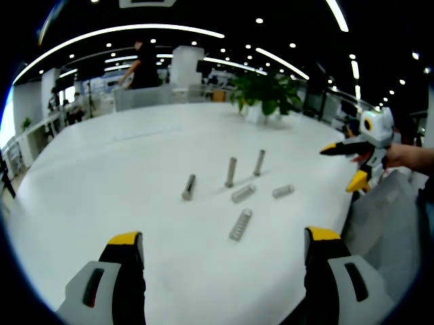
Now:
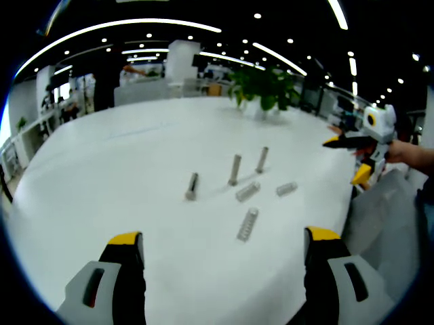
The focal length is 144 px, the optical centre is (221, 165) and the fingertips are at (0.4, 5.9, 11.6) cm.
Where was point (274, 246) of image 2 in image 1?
[268, 246]
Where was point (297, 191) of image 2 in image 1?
[294, 193]
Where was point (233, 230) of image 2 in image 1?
[227, 230]
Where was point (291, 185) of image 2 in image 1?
[288, 187]
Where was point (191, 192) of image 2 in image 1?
[188, 193]
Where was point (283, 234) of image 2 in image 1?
[278, 235]
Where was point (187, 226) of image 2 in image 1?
[182, 225]
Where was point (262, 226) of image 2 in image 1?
[256, 227]
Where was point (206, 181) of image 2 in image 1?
[203, 182]
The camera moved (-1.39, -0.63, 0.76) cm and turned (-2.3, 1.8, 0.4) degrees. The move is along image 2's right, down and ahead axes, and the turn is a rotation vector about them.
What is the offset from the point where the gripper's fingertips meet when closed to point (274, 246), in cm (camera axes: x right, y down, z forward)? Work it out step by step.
In image 1: (268, 246)
Lens distortion: too large to triangulate
Depth by eye ≈ 16.5 cm
Right of the camera ≈ 7.2 cm
Down from the camera ≈ 10.9 cm
From the fingertips = (right, down, depth) − fingertips = (7.2, 10.9, 16.5) − (0.4, 5.9, 11.6) = (6.8, 5.0, 4.9) cm
Would closing now pinch that exact spot? no
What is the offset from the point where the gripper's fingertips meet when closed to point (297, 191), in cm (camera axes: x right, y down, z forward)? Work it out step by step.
In image 1: (294, 193)
Lens distortion: too large to triangulate
Depth by eye ≈ 26.5 cm
Right of the camera ≈ 15.7 cm
Down from the camera ≈ 5.2 cm
From the fingertips = (right, down, depth) − fingertips = (15.7, 5.2, 26.5) − (0.4, 5.9, 11.6) = (15.3, -0.7, 14.9) cm
Would closing now pinch that exact spot? no
